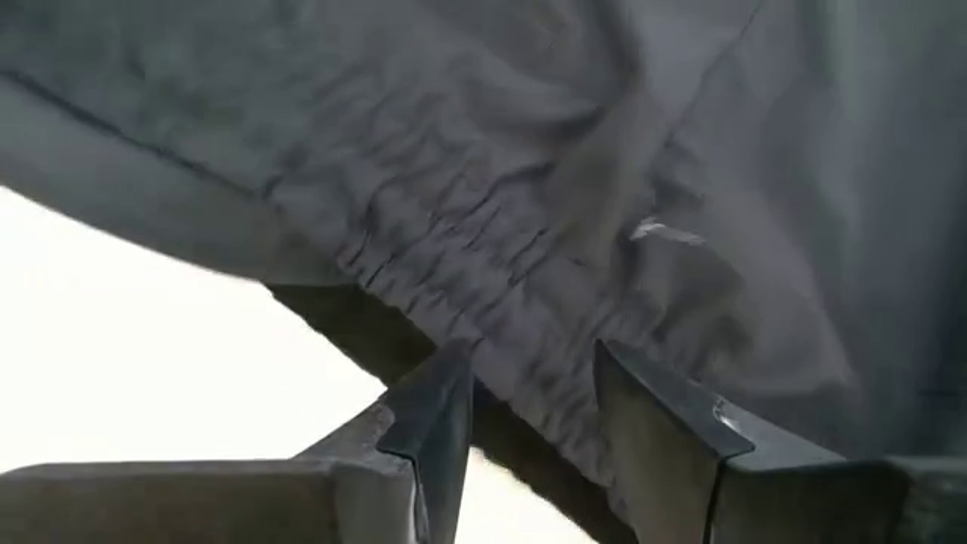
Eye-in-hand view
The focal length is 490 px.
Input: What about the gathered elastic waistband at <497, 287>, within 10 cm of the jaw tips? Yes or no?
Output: yes
